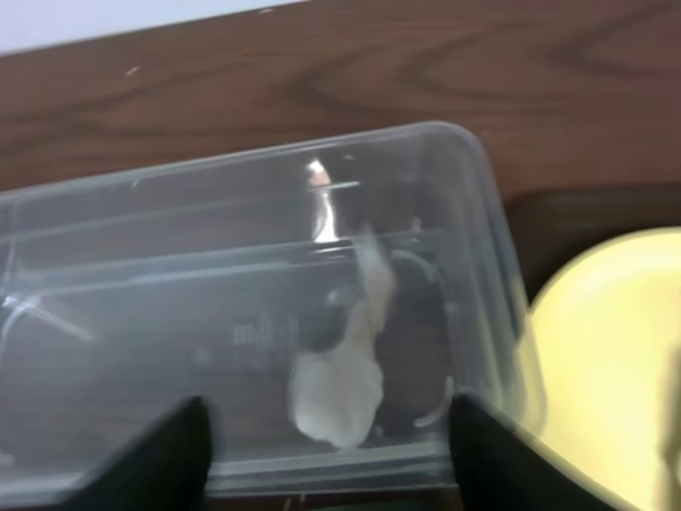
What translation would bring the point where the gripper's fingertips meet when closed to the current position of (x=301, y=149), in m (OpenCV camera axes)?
(-0.014, -0.082, 0.113)

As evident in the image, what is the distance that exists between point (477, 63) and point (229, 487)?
324 millimetres

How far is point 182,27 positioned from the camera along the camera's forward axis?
1.319 ft

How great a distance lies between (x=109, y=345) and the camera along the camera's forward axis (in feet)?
0.941

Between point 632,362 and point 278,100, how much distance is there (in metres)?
0.287

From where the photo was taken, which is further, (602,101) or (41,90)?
(41,90)

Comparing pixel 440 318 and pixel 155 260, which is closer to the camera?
pixel 440 318

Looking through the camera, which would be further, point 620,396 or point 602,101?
point 602,101

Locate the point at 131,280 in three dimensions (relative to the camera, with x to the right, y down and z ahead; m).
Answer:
(-0.140, 0.017, 0.302)

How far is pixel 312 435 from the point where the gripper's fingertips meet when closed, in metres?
0.164

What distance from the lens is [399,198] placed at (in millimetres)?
248

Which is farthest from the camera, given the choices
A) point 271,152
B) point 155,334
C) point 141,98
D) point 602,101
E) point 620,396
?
point 141,98

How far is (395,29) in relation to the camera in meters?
0.365

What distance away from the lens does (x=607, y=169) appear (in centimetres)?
29.1

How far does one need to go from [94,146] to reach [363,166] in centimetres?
25.5

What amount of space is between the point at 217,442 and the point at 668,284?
257mm

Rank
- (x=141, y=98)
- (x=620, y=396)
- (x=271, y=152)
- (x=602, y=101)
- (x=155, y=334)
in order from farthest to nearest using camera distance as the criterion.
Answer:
(x=141, y=98), (x=602, y=101), (x=155, y=334), (x=620, y=396), (x=271, y=152)

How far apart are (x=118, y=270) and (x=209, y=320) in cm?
7.7

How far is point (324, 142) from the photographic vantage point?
208mm

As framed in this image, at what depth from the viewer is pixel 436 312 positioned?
26.6 centimetres

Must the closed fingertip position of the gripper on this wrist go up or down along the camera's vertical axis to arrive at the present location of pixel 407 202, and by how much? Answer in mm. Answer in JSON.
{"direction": "up", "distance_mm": 63}

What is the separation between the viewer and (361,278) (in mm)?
281

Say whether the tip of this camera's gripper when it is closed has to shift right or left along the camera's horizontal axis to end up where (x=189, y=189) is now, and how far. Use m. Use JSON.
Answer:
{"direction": "left", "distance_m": 0.071}

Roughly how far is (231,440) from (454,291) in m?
0.151

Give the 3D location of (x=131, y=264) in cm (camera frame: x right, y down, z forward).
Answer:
(-14.1, 0.6, 30.4)

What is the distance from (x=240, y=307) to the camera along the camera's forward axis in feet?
0.937

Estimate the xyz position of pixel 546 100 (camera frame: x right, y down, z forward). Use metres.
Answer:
(0.141, -0.106, 0.318)
